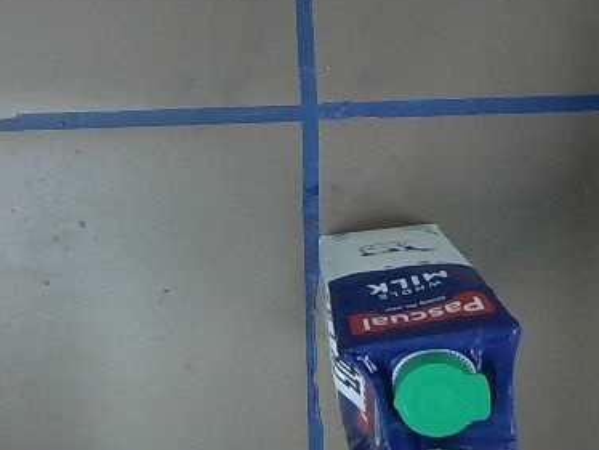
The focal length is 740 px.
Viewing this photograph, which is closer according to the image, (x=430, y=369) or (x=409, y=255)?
(x=430, y=369)

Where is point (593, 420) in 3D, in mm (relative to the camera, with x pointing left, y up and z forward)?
(-196, -131, 492)

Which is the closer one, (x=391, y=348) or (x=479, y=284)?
(x=391, y=348)

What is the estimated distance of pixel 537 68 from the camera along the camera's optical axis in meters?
0.442

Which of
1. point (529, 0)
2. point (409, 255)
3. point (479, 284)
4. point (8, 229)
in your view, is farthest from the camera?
point (8, 229)

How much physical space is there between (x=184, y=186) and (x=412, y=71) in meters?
0.156

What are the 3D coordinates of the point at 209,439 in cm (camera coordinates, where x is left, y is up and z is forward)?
(6.0, -14.3, 49.6)

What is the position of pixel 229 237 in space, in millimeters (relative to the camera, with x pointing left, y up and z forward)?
(44, -8, 466)

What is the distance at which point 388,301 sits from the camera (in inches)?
12.74

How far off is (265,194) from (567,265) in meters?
0.198

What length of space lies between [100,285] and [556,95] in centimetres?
30.7

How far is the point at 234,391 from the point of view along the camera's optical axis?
48.9 cm

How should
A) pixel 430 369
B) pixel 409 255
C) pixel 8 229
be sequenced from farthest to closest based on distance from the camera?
pixel 8 229 → pixel 409 255 → pixel 430 369

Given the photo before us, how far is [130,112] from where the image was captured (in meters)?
0.449

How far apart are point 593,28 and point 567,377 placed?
0.223 metres

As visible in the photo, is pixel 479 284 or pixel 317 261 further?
pixel 317 261

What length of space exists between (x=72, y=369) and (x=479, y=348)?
299 mm

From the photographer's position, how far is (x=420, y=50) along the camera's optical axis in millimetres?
440

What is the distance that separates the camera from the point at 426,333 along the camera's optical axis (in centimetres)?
28.8

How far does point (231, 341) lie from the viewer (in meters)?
0.481

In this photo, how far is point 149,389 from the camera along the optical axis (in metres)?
0.488

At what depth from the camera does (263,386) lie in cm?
48.8

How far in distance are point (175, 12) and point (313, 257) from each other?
17.0cm
